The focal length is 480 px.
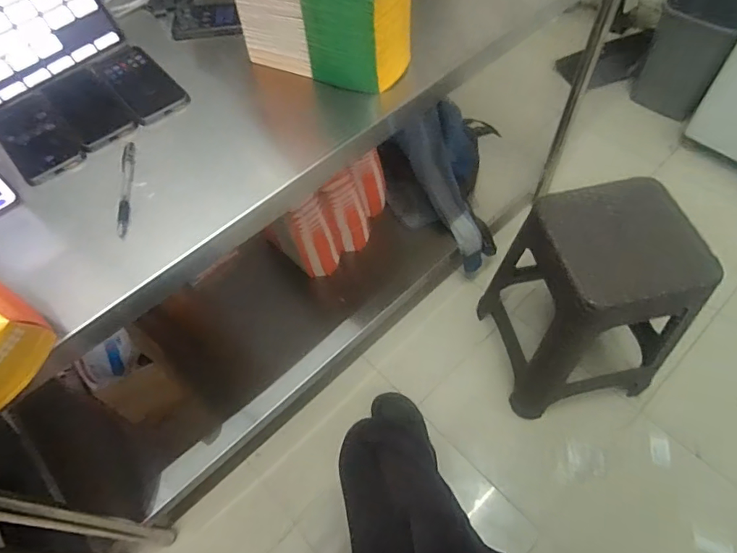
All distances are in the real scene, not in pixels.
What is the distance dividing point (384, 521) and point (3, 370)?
1.456ft

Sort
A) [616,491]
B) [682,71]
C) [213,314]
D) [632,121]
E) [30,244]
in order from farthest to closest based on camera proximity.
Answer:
[632,121]
[682,71]
[213,314]
[616,491]
[30,244]

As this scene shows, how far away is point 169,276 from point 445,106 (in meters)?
1.040

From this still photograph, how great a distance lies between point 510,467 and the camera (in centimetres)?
119.4

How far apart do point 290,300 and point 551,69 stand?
1.378 meters

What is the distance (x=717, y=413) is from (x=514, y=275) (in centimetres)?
91.5

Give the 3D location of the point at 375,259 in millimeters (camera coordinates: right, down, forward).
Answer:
(18, -46, 1290)

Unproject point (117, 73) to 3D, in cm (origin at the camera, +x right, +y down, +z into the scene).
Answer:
(-37.3, -30.2, 71.3)

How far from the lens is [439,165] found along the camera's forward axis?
1.282 meters

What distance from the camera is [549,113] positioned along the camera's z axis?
1.902 m

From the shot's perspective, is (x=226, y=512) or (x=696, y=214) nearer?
(x=226, y=512)

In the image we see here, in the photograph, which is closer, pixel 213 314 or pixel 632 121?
pixel 213 314

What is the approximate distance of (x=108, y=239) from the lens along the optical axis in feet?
1.821

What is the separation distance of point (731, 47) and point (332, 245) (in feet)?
4.078

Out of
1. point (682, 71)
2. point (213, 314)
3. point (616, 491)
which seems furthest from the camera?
point (682, 71)

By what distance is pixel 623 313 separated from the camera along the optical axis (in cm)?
87.5

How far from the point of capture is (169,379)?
1.075m

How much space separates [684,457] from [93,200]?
1326 millimetres

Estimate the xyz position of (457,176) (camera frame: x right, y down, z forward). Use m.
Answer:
(0.241, -0.269, 1.297)

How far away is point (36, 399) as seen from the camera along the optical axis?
1.072 metres

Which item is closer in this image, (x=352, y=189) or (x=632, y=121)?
(x=352, y=189)

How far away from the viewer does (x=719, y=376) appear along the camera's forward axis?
1509mm

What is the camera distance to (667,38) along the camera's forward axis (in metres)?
1.524
